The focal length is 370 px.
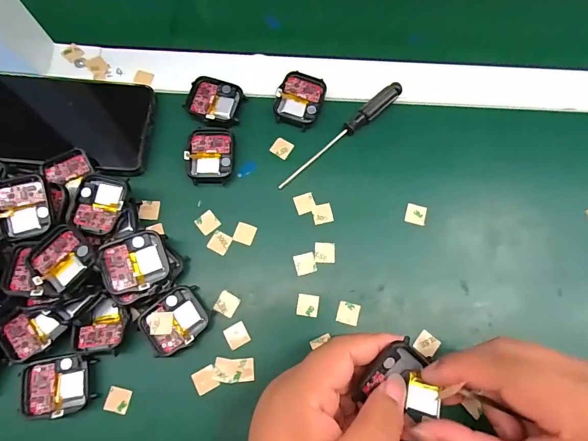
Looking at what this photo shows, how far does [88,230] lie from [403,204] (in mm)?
235

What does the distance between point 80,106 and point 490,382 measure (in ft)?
1.435

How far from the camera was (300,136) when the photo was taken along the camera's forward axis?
311 mm

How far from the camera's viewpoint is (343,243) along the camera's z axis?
11.39 inches

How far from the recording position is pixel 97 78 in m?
0.318

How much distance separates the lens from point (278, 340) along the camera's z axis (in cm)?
27.0

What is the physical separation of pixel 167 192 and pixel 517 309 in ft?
0.927

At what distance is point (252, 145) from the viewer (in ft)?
1.007

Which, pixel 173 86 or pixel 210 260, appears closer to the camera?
pixel 210 260

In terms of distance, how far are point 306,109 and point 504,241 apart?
19.0 centimetres

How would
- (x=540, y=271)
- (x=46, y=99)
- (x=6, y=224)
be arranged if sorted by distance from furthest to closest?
1. (x=46, y=99)
2. (x=540, y=271)
3. (x=6, y=224)

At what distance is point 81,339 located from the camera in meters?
0.257

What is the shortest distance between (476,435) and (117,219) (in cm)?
25.7

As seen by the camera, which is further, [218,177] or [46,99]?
[46,99]

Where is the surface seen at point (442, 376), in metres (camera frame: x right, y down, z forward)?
(0.081, 0.086, 0.205)

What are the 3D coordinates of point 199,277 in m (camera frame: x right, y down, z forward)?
(-0.071, 0.043, 0.278)

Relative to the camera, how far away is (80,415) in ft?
0.829

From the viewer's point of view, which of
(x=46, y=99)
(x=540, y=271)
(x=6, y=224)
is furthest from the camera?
(x=46, y=99)

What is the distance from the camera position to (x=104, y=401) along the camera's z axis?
25.7 centimetres

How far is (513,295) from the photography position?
0.281 meters

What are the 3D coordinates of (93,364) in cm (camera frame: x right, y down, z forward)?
(-14.0, 10.0, 26.0)

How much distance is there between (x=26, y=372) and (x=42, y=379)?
0.041 ft
